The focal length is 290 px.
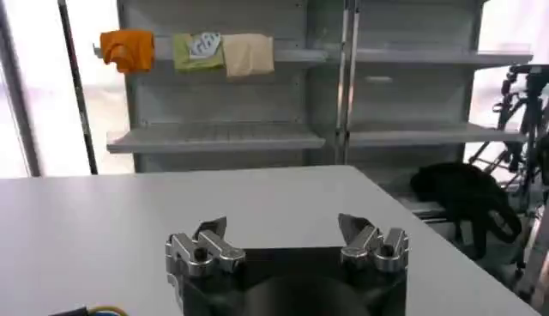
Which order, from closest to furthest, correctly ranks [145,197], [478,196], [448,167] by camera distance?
[145,197], [478,196], [448,167]

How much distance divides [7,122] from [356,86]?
2035 mm

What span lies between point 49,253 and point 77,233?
0.048 m

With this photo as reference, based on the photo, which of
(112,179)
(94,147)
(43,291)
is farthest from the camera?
(94,147)

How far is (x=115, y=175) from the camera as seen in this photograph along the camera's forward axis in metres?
0.638

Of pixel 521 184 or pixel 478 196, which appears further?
pixel 521 184

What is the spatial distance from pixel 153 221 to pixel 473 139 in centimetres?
148.8

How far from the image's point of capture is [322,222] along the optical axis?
451 millimetres

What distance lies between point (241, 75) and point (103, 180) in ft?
2.226

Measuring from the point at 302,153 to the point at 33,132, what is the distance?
62.65 inches

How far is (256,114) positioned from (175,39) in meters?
0.592

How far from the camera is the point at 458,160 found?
70.23 inches

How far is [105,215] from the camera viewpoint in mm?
468

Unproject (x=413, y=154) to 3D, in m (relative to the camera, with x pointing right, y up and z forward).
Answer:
(0.822, 0.056, 1.722)

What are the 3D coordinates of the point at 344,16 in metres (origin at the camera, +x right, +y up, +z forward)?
(0.240, 0.527, 1.017)

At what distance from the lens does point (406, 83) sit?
63.64 inches

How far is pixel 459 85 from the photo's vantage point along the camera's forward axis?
1.663 meters

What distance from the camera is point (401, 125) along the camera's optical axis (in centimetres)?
155.2

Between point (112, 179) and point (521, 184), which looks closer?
point (112, 179)

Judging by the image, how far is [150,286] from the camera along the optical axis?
31.3 centimetres

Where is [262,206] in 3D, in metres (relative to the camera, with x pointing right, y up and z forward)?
(-0.026, -0.076, 0.505)

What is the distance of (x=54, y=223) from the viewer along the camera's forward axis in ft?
1.442

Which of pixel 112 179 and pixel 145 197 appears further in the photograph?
pixel 112 179
